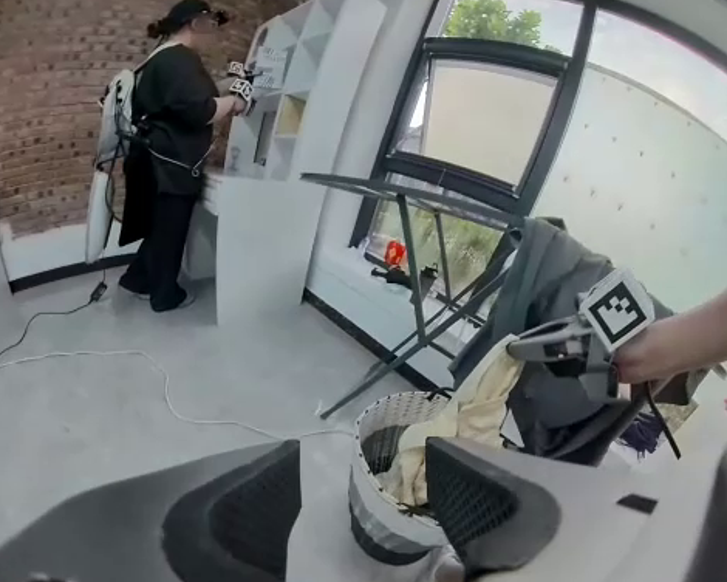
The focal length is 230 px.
The range from the camera to point <392, 332> is 1.3m.
Checking point <402, 262> against point <257, 353>, the one with less depth is point <257, 353>.
The z-distance from the camera to point <257, 146> is 1.7m.
Seen from the camera, point <192, 177> lies at a depth of 0.9m.
In the real scene, point <392, 332> and point <402, 262> are separated by 0.5m, point to point.
Measured point to point, point <368, 174> and point <520, 219> are 1.3m apart.
In terms of distance to the camera, between point <368, 174> and point <520, 219> the larger belongs to point <368, 174>.
